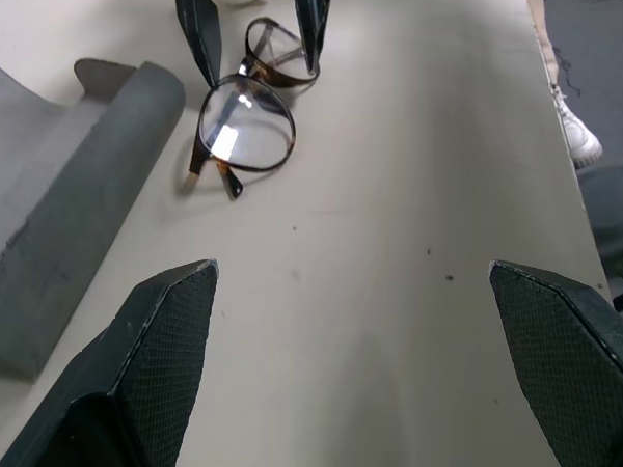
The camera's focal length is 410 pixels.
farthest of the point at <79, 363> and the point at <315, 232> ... The point at <315, 232>
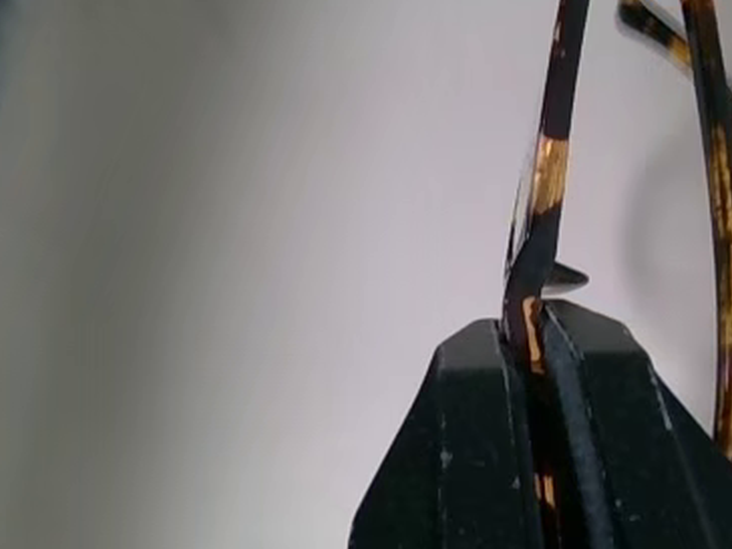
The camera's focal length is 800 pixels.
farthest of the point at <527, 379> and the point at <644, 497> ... The point at <527, 379>
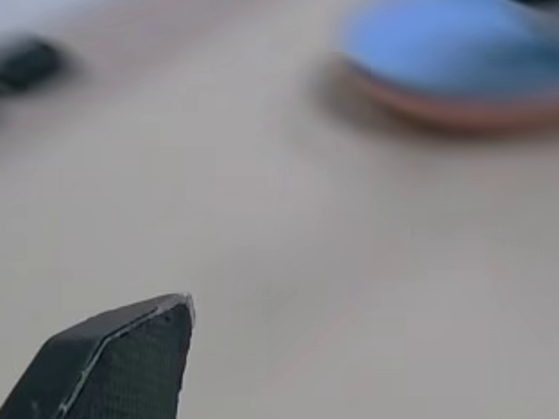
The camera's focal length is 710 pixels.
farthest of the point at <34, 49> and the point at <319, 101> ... The point at <34, 49>
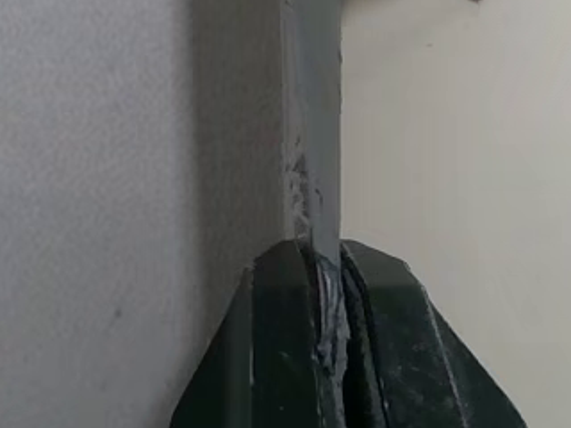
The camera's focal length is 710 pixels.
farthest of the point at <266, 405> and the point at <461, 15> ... The point at <461, 15>
